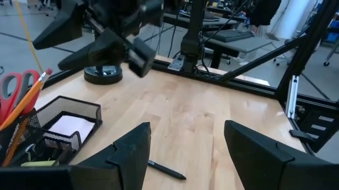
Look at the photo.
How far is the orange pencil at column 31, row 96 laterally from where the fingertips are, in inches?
Left: 8.8 in
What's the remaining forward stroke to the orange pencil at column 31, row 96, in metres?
Roughly 0.145 m
